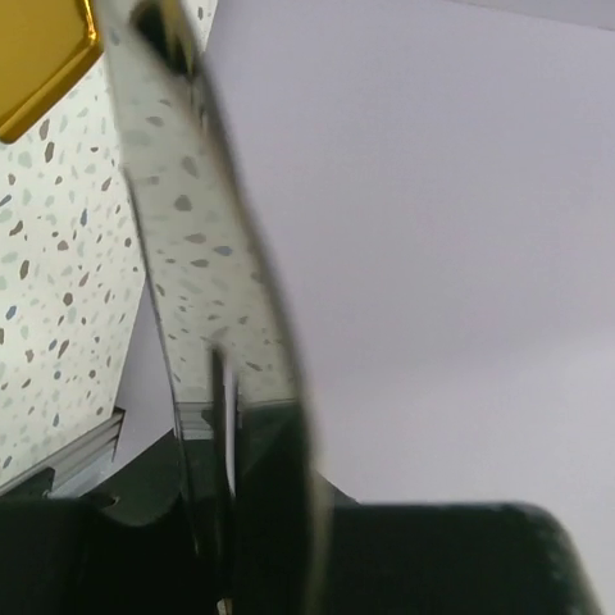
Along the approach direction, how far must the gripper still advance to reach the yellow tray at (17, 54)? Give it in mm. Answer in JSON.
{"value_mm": 348}
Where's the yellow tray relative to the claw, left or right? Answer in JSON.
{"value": "left"}
